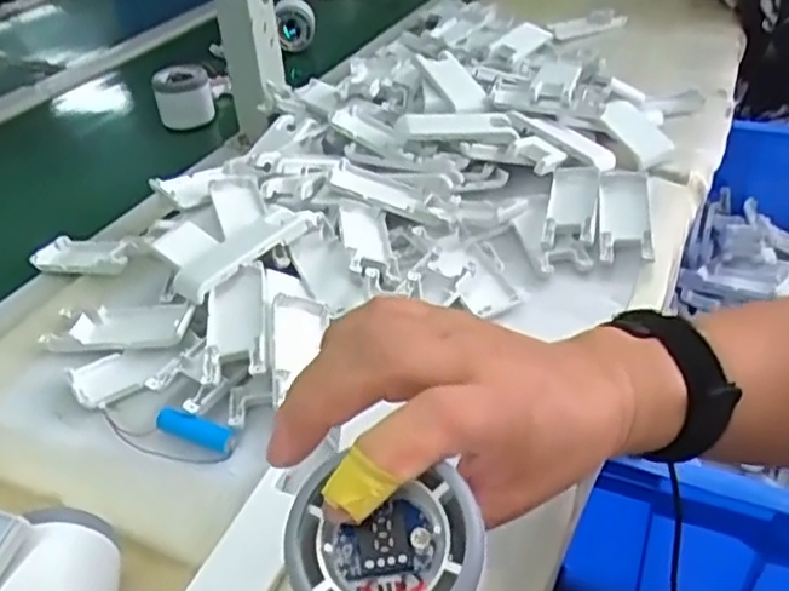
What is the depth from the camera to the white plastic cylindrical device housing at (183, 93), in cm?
81.4
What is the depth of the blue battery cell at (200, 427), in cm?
46.4
